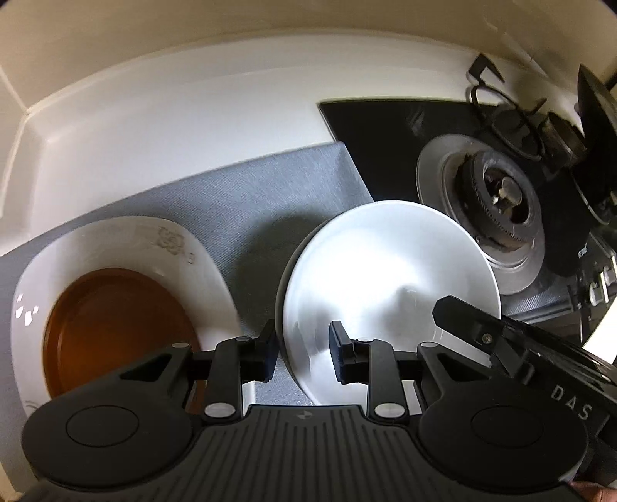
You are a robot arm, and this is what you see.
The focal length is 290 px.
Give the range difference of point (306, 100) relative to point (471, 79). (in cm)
-8.2 centimeters
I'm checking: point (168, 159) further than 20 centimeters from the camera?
yes
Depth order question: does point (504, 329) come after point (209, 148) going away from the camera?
no
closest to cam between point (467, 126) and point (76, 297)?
point (76, 297)
